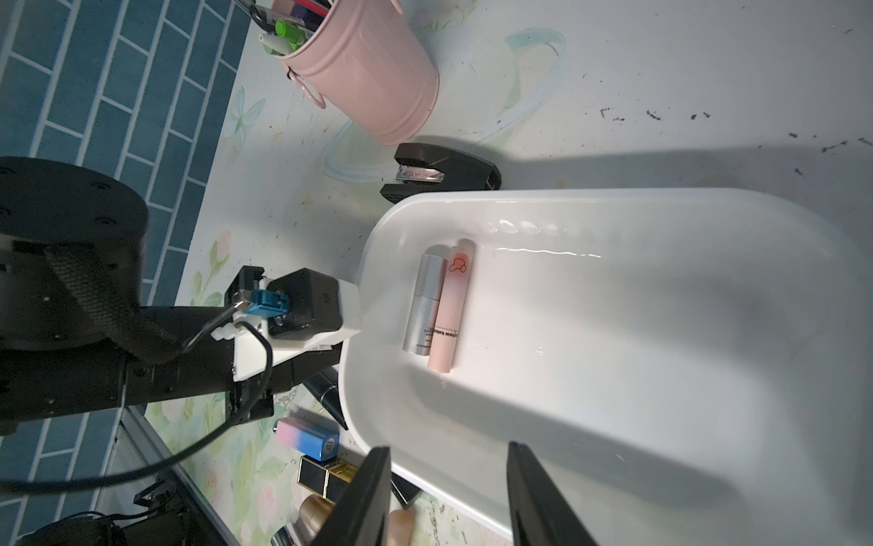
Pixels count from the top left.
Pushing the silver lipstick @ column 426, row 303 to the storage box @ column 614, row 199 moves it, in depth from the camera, closer
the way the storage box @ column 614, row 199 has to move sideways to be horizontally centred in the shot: left.
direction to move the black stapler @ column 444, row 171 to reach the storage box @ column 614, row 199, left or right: right
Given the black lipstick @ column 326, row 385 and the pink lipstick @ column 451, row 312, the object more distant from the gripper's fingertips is the black lipstick.
